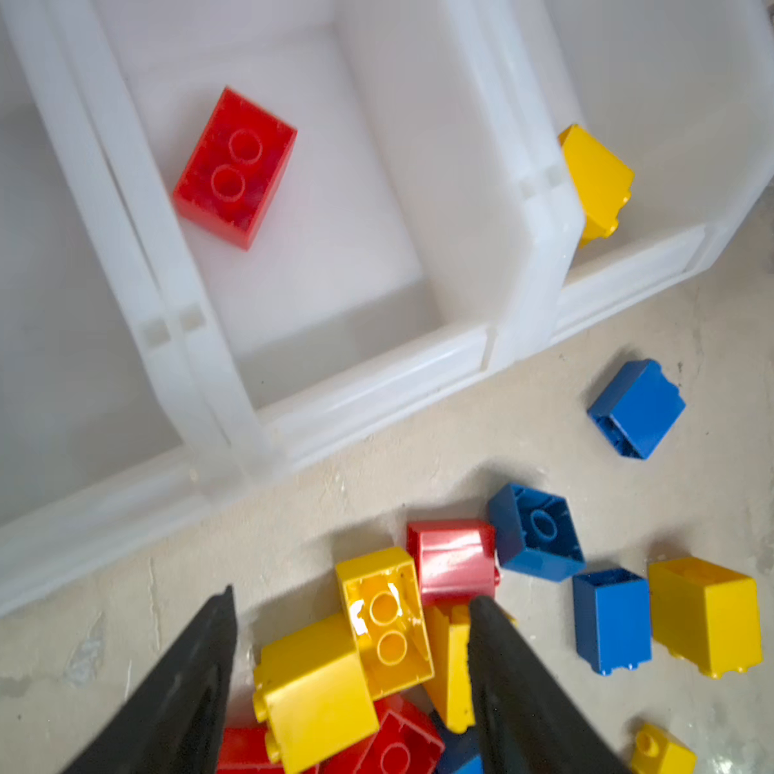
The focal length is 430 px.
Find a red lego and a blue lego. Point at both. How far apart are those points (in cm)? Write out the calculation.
Red lego: at (235, 168), depth ≈ 17.1 cm
Blue lego: at (635, 412), depth ≈ 22.2 cm
Offset in the image plane ≈ 21.3 cm
Depth offset = 22.2 - 17.1 = 5.1 cm
Straight-line distance = sqrt(offset in the image plane^2 + depth offset^2) = sqrt(21.3^2 + 5.1^2) = 21.9 cm
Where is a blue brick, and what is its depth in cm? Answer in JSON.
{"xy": [609, 592], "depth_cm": 21.6}
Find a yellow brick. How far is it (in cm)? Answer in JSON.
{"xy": [704, 600], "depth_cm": 20.9}
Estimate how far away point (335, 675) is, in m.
0.171
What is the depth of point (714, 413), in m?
0.253
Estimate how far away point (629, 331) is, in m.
0.243
